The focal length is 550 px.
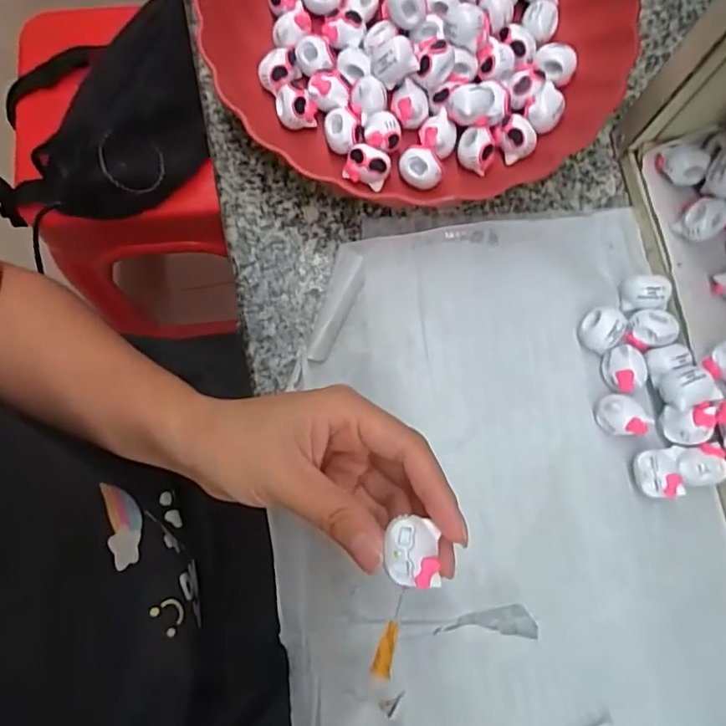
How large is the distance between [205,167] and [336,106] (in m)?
0.33

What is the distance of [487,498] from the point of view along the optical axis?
29.2 cm

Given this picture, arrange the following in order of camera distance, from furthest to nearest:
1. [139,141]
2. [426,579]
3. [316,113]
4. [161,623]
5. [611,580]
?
[139,141] > [316,113] > [611,580] > [161,623] > [426,579]

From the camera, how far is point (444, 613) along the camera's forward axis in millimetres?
282

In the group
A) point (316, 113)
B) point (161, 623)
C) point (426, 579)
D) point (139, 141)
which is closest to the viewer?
point (426, 579)

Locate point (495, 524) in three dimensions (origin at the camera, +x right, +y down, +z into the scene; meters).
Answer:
(0.070, 0.085, 0.289)

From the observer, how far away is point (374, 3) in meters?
0.34

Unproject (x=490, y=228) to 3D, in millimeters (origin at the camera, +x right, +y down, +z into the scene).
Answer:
(74, -78, 317)

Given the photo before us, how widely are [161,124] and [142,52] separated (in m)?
0.09

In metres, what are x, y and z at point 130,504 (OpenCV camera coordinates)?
(-0.115, 0.070, 0.271)

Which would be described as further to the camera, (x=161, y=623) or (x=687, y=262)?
(x=687, y=262)

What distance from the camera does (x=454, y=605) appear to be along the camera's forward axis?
28.3cm

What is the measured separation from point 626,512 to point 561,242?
15.4 cm

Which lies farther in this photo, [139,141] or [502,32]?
[139,141]

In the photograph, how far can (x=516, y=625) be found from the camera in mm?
281

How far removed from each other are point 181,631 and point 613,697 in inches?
8.53

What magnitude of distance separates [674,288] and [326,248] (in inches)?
7.82

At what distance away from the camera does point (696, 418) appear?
11.27 inches

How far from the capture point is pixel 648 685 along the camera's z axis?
274 millimetres

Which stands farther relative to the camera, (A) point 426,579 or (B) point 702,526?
(B) point 702,526

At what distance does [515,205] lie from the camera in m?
0.33

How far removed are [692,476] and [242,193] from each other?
0.30m

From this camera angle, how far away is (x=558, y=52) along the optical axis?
327 millimetres
